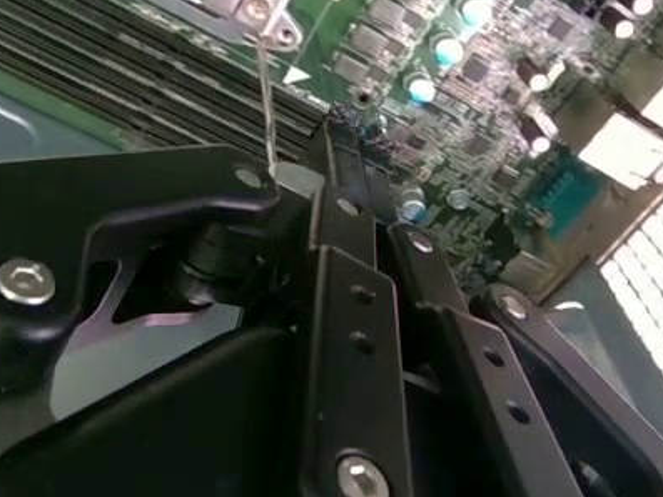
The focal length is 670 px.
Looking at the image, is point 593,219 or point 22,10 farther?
point 593,219

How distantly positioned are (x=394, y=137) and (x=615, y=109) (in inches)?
2.66

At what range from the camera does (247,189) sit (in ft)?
0.354

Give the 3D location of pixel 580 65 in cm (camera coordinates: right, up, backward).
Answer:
(7.9, 5.9, -21.2)

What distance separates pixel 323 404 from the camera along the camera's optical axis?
70mm

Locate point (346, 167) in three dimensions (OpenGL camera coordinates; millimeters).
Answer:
(3, 17, -139)

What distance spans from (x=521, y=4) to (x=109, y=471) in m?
0.186

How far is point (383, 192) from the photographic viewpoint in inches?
5.45

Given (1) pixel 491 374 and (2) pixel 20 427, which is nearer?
(2) pixel 20 427

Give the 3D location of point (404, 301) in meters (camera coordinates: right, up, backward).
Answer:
(0.012, -0.008, -0.108)

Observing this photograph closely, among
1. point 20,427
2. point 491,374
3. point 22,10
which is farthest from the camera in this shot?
point 22,10

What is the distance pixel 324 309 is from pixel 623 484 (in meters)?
0.049

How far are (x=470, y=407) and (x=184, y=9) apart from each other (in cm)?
15.7

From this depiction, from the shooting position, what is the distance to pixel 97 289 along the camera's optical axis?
0.092m

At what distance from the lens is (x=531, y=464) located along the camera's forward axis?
7.7 cm

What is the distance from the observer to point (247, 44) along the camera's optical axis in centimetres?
20.3

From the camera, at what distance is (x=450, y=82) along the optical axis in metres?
0.214

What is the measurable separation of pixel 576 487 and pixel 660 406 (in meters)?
0.110

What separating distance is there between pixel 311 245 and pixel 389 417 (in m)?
0.036

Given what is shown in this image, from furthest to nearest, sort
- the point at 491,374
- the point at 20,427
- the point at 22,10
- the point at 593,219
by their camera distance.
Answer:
the point at 593,219, the point at 22,10, the point at 491,374, the point at 20,427

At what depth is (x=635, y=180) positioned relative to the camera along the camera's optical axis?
0.665 feet

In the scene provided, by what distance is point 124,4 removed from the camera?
194 mm
